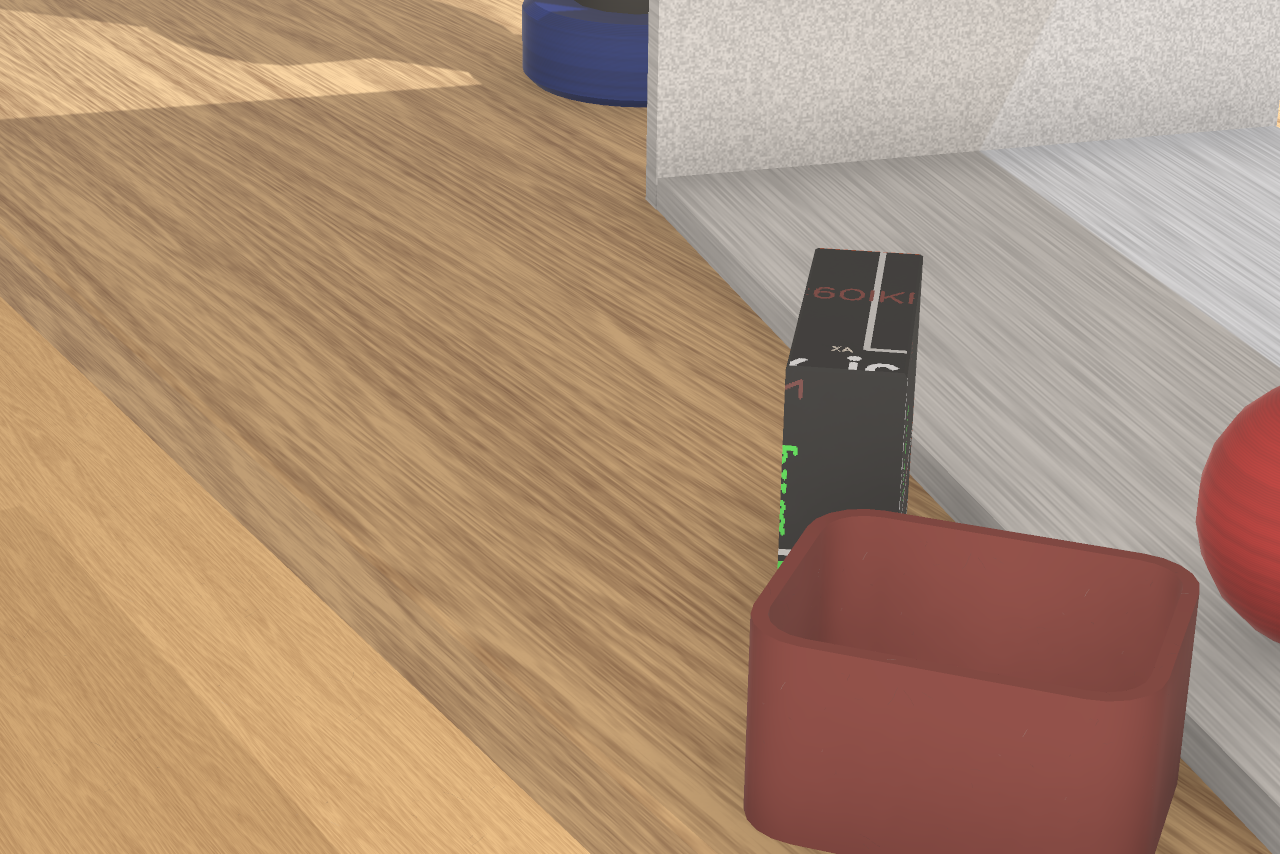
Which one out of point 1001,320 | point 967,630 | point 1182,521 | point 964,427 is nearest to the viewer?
point 967,630

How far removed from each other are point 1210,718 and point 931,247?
1.040 ft

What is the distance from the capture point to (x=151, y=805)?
7.587 ft

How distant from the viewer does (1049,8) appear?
0.962 meters

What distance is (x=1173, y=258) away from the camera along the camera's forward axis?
0.870 metres

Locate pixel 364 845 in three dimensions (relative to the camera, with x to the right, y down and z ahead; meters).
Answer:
(-0.243, 0.369, 2.258)

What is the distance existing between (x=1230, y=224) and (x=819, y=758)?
0.418m

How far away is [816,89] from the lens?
94.6 centimetres

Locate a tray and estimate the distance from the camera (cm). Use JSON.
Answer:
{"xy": [959, 729], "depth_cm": 53.4}

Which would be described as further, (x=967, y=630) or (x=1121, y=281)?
(x=1121, y=281)

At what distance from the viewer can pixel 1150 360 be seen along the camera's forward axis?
0.786 meters

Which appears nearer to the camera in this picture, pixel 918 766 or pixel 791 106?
pixel 918 766

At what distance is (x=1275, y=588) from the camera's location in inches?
23.23

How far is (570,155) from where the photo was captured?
3.291 feet

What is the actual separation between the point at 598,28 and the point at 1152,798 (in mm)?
580

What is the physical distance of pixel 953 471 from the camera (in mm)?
710

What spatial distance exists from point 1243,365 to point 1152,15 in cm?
23.7

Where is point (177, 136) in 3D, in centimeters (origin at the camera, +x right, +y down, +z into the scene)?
(-18.4, -11.5, 101.8)
